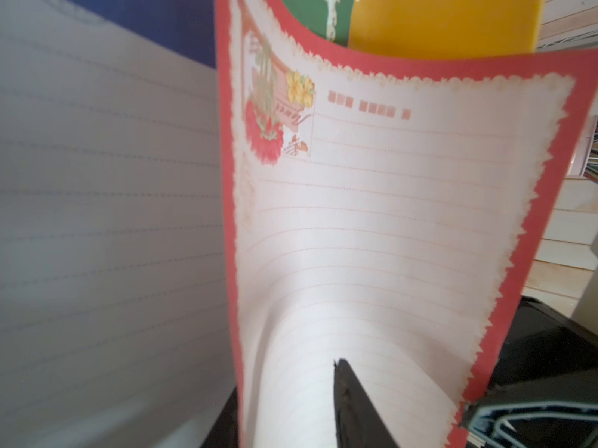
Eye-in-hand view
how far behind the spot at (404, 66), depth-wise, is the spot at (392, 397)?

About 28 millimetres

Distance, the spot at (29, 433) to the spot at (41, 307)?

About 31 millimetres

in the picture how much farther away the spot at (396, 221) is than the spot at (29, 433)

About 53 millimetres

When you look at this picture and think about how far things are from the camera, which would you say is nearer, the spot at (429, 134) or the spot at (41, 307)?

The spot at (41, 307)

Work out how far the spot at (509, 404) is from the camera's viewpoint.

About 106 millimetres

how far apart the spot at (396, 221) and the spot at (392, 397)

About 85 millimetres

